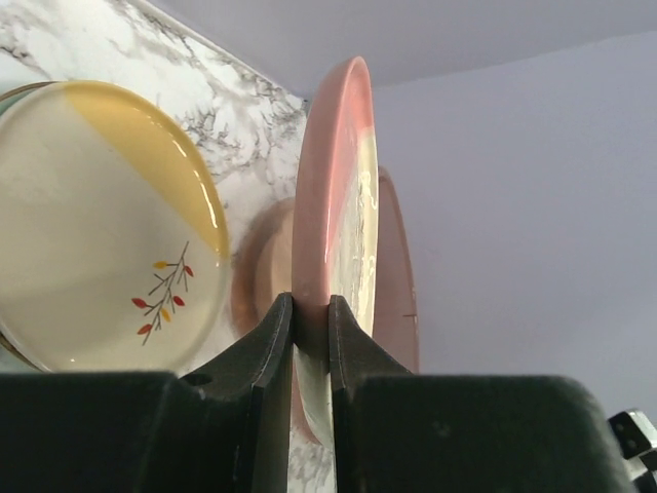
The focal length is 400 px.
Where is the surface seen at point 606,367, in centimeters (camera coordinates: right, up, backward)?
(47.6, -20.0, -68.9)

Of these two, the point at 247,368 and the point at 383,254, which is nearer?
the point at 247,368

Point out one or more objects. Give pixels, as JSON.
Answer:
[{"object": "pink plate", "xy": [335, 185]}]

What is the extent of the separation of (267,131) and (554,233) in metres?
0.514

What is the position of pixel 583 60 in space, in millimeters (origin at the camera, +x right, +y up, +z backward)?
(410, 310, -645)

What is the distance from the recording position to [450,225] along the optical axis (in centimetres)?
74.9

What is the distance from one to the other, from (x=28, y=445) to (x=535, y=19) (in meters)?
0.661

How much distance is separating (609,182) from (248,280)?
604mm

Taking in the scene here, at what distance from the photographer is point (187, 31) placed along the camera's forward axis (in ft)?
1.368

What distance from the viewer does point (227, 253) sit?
14.97 inches

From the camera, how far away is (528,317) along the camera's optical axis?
28.51 inches

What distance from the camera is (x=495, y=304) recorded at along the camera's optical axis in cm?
74.2

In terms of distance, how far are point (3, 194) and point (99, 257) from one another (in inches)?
2.49

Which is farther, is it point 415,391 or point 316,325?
point 316,325

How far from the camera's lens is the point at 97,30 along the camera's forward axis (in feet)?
1.002

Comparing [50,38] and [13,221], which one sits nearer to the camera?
[13,221]

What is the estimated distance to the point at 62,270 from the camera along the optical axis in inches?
9.02

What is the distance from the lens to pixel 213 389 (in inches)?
2.56
